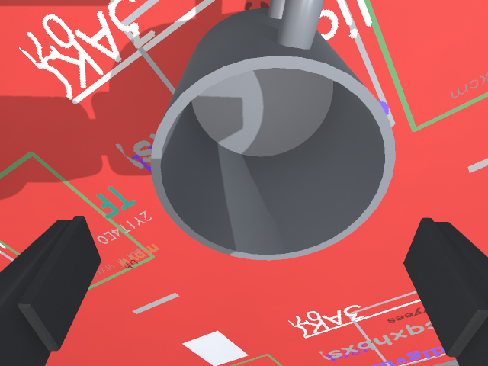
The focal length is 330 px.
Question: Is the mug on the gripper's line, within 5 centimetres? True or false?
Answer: true

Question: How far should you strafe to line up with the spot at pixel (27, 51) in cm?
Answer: left: 10.4

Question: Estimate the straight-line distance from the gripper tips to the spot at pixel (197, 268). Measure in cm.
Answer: 17.1

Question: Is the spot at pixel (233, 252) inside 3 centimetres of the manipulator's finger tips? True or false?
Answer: false

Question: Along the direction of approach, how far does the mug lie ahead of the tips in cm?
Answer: 9.8

